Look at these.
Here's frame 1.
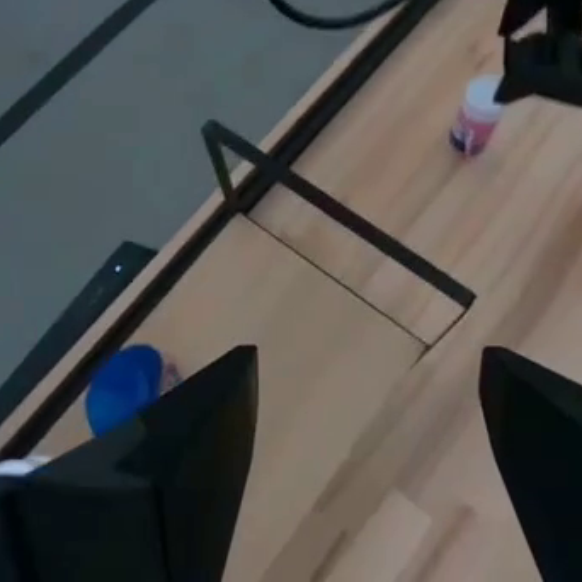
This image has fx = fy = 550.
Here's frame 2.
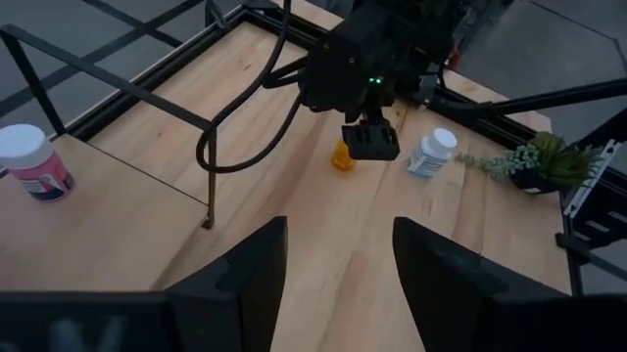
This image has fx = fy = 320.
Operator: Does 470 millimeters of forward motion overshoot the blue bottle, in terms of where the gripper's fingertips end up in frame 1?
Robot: Yes
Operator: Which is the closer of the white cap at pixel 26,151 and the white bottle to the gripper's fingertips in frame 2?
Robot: The white cap
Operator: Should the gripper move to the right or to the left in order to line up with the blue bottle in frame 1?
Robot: Left
